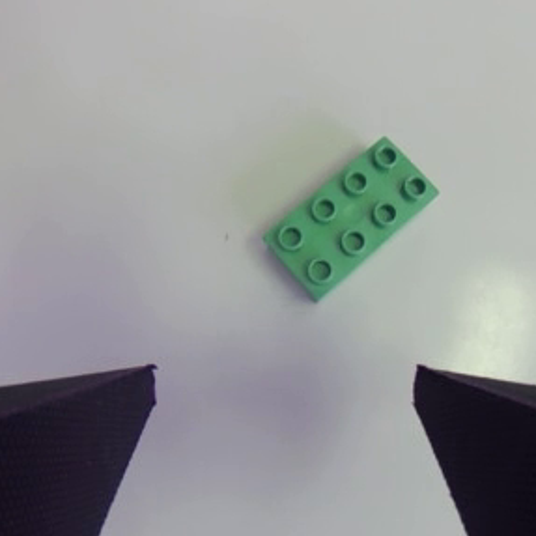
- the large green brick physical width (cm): 3.1
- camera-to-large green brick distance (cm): 15.4
